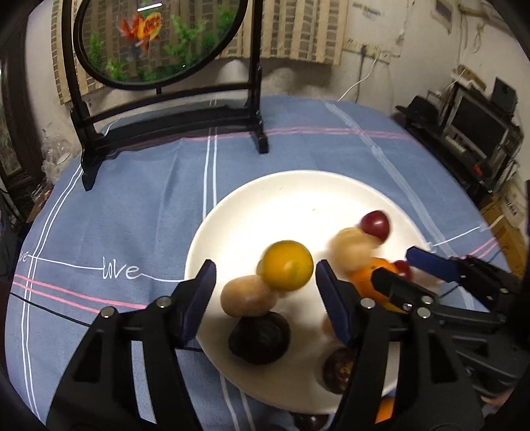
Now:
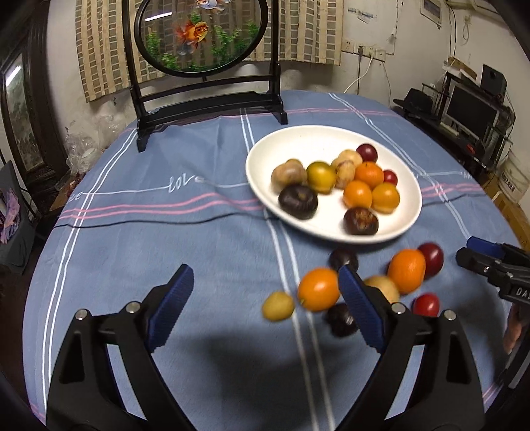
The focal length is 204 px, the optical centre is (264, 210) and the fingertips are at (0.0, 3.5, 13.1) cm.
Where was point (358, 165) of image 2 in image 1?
[363, 255]
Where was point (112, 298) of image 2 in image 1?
out of view
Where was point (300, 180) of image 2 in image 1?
[262, 312]
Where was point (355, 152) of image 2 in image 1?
[361, 230]
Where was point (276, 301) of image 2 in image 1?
out of view
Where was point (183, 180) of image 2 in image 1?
[114, 270]
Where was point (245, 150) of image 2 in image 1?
[200, 207]
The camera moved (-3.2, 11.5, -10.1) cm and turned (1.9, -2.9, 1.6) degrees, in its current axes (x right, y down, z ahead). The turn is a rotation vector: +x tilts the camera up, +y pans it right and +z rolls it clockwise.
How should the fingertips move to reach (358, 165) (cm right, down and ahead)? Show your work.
Match in image 1: (363, 255)
Lens distortion: too large to triangulate
Depth ≈ 26.0 cm
Right of the camera ≈ 13.2 cm
Down from the camera ≈ -6.3 cm
Offset = (right, down, depth) - fingertips = (13.2, -6.3, 26.0) - (0.0, 3.5, 13.1) = (13.2, -9.8, 12.9) cm
Between the fingers? no
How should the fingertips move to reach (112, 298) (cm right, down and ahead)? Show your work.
Match in image 1: out of view, so can't triangulate
Depth ≈ 16.0 cm
Right of the camera ≈ -16.7 cm
Down from the camera ≈ 9.7 cm
Offset = (right, down, depth) - fingertips = (-16.7, 9.7, 16.0) - (0.0, 3.5, 13.1) = (-16.7, 6.2, 2.9) cm
Between the fingers? no
